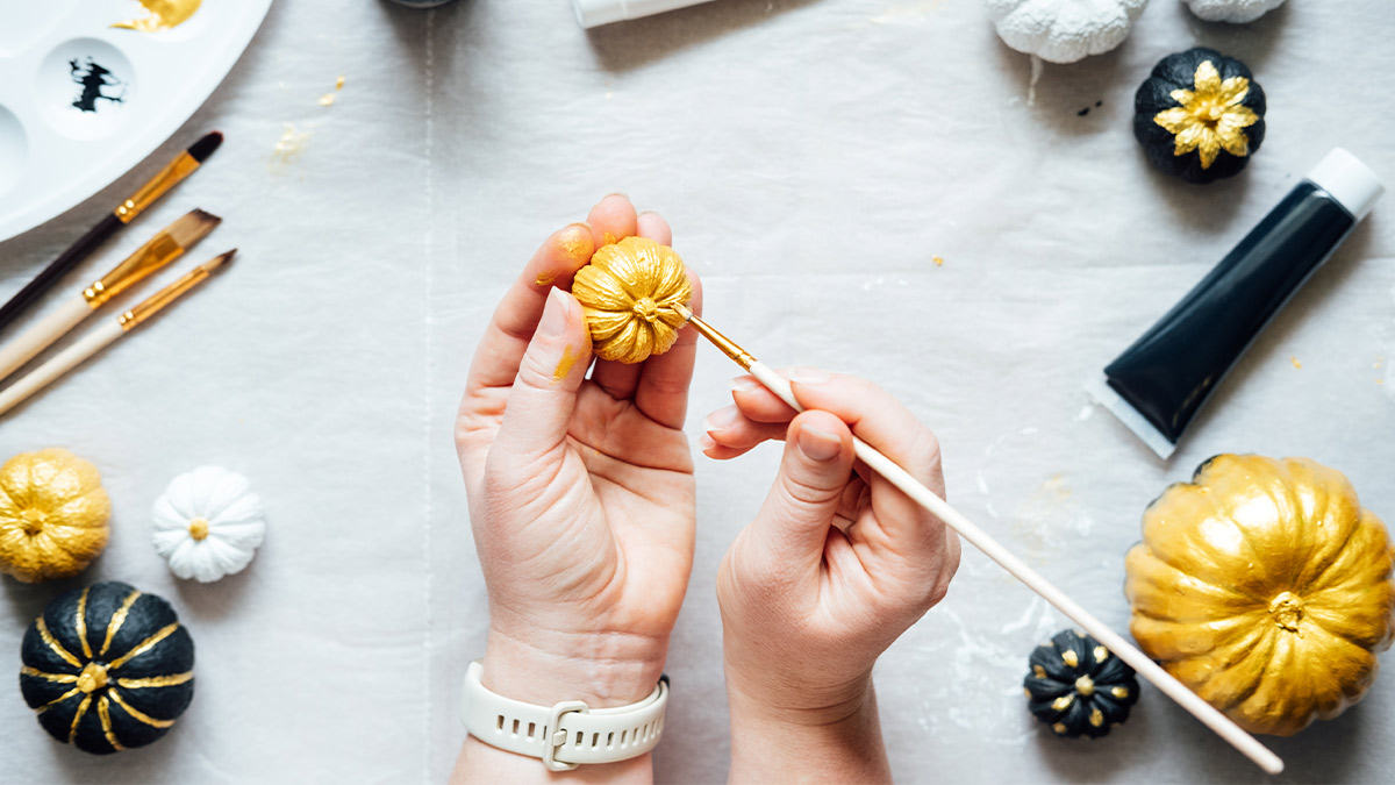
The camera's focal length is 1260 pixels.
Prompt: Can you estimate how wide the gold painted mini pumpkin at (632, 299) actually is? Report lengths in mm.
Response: approx. 35 mm

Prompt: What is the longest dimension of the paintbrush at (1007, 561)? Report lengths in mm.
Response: approx. 196 mm

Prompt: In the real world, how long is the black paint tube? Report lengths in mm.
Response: approx. 122 mm

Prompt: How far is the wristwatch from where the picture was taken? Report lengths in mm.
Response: approx. 373 mm

